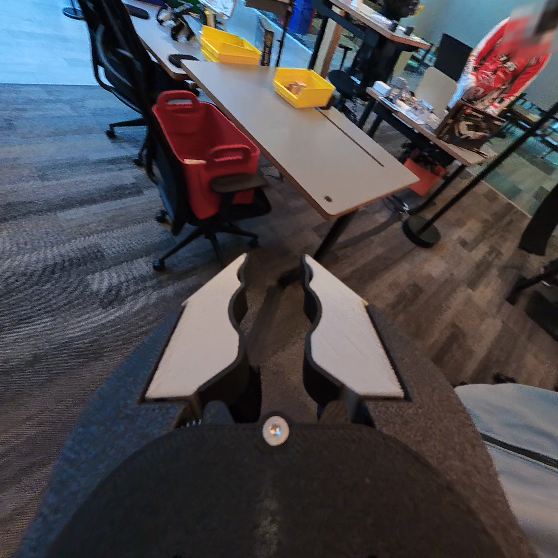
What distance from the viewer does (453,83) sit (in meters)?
1.914

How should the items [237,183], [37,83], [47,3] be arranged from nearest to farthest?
1. [237,183]
2. [37,83]
3. [47,3]

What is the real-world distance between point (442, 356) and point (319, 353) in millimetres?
2056

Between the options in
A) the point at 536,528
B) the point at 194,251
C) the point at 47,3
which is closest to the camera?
the point at 536,528

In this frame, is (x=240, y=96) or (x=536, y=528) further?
(x=240, y=96)

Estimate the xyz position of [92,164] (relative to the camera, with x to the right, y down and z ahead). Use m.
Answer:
(-1.369, -0.838, 1.719)

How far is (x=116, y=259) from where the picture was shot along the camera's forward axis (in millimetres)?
1399

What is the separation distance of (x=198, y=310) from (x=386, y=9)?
250.4 cm

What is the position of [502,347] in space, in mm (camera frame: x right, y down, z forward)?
(1805, 555, 1890)

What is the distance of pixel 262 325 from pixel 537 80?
440.0cm

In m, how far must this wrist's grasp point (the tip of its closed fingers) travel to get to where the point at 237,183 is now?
0.911

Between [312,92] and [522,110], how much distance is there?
14.001 feet

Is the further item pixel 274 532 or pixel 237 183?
pixel 237 183

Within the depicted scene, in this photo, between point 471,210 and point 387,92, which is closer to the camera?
point 387,92

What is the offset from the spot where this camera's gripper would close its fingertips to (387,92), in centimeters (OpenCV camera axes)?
(104.4, -177.7, 209.3)

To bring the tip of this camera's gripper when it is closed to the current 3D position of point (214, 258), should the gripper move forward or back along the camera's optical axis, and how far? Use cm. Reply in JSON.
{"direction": "forward", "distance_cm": 143.4}

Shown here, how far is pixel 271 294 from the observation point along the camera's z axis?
61.52 inches

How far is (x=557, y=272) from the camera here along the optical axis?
2084mm

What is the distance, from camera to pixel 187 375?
0.220ft

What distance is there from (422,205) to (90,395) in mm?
3202

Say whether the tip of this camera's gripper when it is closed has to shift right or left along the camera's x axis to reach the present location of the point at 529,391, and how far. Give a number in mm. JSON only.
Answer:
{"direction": "right", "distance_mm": 278}

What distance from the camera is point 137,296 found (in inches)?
51.97

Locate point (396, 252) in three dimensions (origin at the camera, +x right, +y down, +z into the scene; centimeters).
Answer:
(108.9, -24.4, 216.8)

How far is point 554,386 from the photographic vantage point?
5.895 ft

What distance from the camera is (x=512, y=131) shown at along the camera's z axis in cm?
414.4

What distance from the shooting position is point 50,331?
3.686 feet

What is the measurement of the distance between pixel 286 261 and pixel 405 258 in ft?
3.881
